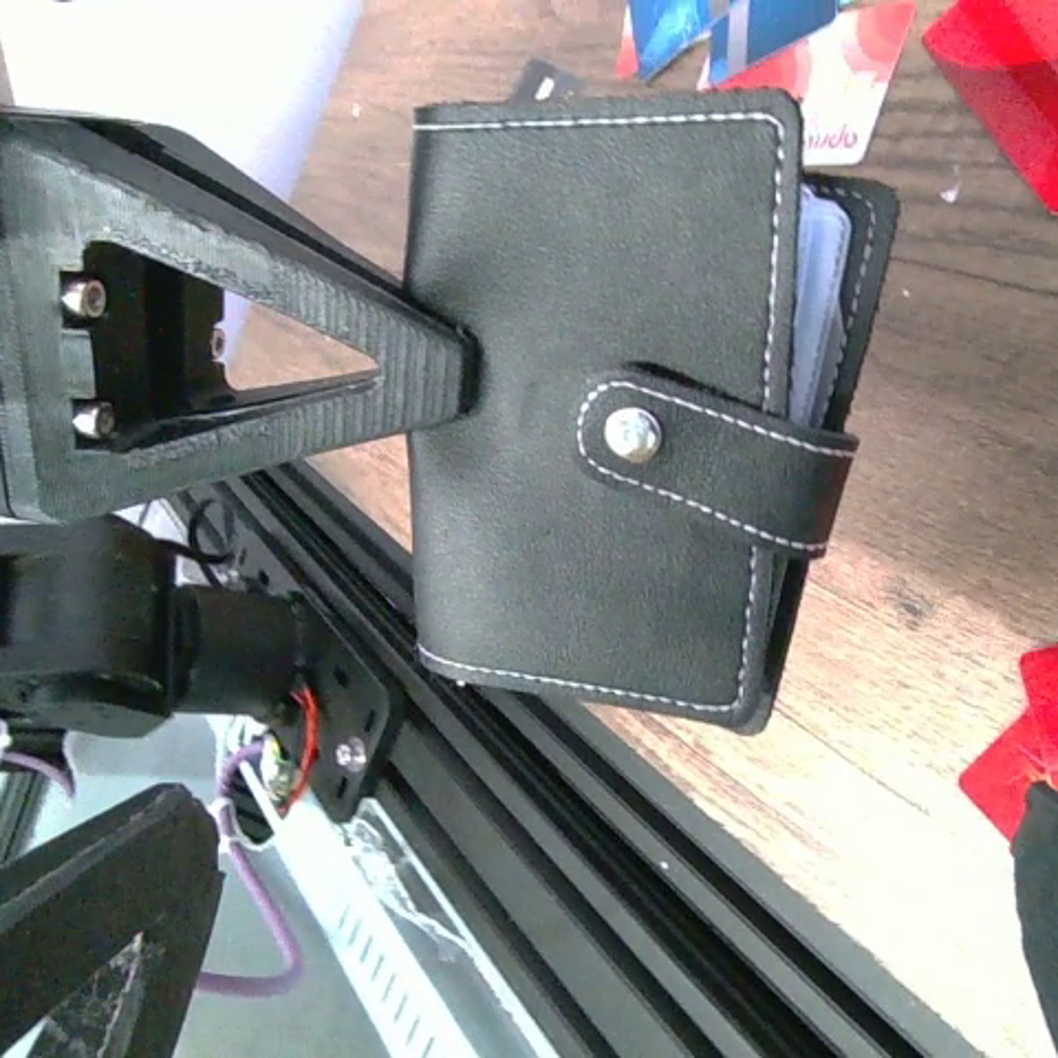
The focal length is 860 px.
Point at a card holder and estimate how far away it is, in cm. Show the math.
Position in the image: (622, 508)
Edges: (622, 703), (659, 98)
Apparent span = sqrt((659 - 622)^2 + (703 - 98)^2) = 606 px
Physical span: about 10.3 cm
Depth = focal length * physical span / apparent span = 860 * 10.3 / 606 = 14.6 cm
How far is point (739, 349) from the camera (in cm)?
13.8
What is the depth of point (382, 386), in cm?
15.4
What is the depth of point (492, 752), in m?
0.345
